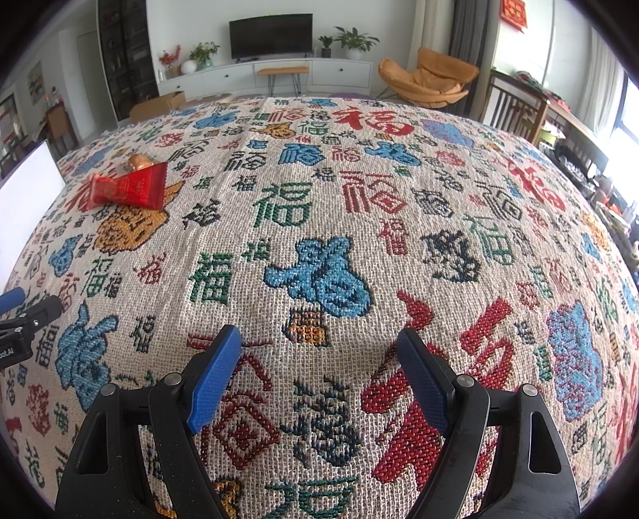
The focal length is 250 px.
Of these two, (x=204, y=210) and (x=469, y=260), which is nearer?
(x=469, y=260)

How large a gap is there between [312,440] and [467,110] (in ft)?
8.273

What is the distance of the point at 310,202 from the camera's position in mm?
177

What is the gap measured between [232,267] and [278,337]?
0.053m

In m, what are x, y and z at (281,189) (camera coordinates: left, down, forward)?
(0.027, -0.059, 0.187)

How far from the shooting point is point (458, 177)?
211mm

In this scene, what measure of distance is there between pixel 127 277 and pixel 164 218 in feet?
0.188

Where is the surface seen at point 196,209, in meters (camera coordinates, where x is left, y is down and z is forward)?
(0.093, -0.043, 0.174)

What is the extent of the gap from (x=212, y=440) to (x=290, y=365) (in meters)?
0.052

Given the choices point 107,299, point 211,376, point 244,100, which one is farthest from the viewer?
point 244,100

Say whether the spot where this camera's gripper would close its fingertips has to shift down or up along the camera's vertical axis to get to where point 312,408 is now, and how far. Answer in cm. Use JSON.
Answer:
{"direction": "down", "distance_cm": 2.6}

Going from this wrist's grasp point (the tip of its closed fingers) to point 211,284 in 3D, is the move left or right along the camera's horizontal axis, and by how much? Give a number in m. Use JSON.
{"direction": "left", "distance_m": 0.062}

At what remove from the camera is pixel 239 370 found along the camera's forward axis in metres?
0.105

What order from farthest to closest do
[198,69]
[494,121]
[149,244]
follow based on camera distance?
[198,69] → [494,121] → [149,244]

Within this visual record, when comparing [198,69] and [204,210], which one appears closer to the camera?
[204,210]

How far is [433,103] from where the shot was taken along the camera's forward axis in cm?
125.0

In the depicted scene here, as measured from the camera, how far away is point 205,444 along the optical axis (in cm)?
8.0

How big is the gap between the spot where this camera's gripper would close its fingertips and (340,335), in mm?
17

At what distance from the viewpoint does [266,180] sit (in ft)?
0.643

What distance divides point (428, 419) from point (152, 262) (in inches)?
6.97

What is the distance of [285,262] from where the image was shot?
5.59 inches

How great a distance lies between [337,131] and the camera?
26.3 cm

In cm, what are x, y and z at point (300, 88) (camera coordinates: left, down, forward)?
(14.5, -172.0, 196.1)

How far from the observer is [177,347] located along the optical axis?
108 mm

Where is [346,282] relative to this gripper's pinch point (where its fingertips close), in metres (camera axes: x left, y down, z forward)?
(-0.016, -0.027, 0.007)
